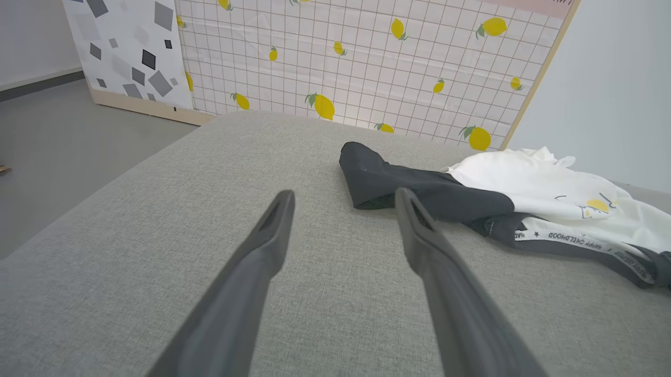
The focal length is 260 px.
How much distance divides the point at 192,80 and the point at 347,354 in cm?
111.9

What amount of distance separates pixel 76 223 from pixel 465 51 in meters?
0.95

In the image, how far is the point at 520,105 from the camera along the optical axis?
2.727 ft

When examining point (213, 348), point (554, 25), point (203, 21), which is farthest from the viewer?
point (203, 21)

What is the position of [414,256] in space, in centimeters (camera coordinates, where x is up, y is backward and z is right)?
(-2.5, -8.2, 2.6)

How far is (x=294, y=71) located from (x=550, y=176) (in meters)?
0.81

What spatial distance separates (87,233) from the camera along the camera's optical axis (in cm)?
21.7

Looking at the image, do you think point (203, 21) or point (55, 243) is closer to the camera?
point (55, 243)

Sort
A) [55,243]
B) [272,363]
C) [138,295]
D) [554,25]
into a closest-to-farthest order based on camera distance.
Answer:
[272,363] → [138,295] → [55,243] → [554,25]

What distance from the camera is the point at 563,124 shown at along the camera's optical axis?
100.8 cm

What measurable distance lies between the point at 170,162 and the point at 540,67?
3.297 ft

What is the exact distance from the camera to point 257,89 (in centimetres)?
96.4

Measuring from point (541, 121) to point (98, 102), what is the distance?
1940mm

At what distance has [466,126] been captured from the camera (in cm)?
90.1

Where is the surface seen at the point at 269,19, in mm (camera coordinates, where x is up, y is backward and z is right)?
(521, -828, -216)

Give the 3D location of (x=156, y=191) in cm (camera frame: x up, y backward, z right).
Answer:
(-1.5, -26.4, -18.8)

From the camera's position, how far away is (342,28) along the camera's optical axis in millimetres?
807

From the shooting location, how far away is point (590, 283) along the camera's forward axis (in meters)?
0.22

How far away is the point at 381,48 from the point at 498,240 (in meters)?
0.75

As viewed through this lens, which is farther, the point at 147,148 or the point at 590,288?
the point at 147,148

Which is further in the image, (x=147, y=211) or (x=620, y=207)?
(x=620, y=207)

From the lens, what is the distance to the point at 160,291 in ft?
0.59

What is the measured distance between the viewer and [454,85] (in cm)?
83.8
